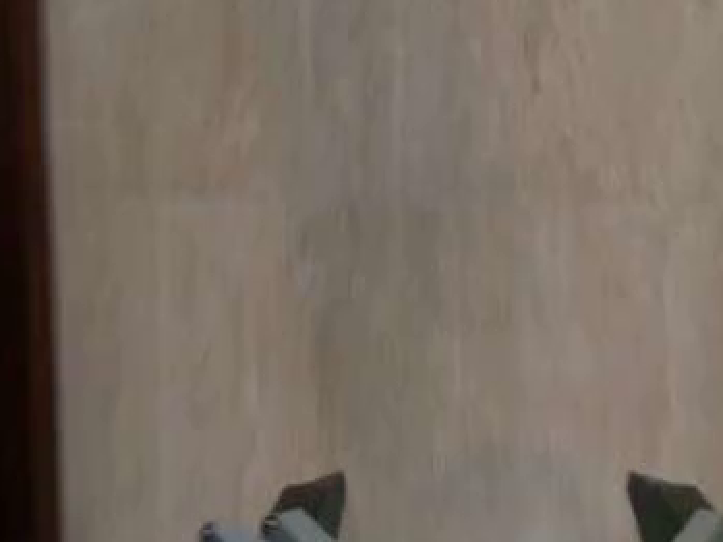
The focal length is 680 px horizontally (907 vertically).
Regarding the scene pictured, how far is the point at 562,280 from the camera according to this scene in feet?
0.982

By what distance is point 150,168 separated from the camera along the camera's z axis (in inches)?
12.97

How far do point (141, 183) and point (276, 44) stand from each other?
0.262ft

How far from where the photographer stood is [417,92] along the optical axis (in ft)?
1.001

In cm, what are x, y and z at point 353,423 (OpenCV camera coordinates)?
(-0.3, 5.4, 32.1)

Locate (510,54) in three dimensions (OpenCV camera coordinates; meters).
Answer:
(0.067, -0.073, 0.296)

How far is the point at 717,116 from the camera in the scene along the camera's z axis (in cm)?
28.2

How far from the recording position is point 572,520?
30.6 cm

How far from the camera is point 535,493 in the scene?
12.13 inches

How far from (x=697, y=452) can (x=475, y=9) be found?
7.21 inches

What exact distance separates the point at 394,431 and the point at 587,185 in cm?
12.3

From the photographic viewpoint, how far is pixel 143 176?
33.0 cm

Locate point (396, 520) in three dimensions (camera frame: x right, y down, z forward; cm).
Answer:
(1.8, 8.9, 32.1)

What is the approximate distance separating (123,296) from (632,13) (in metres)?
0.254

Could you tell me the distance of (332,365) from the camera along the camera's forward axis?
32.1 cm

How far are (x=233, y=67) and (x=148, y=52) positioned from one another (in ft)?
0.131

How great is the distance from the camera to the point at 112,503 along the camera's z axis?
34.4 cm

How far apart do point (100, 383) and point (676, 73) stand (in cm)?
28.9

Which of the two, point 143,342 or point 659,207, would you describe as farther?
point 143,342
